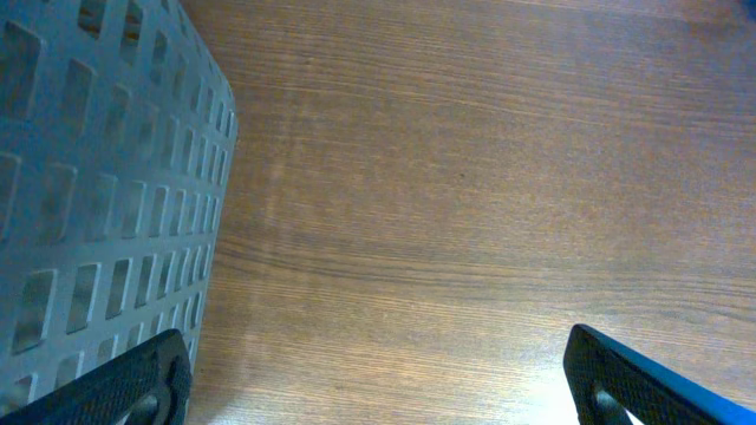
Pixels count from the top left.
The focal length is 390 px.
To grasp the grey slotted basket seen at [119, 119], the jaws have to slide left.
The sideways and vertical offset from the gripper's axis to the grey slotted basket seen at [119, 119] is 12.1 cm left and 3.3 cm up.
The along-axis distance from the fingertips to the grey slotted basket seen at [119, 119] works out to 10.8 cm.
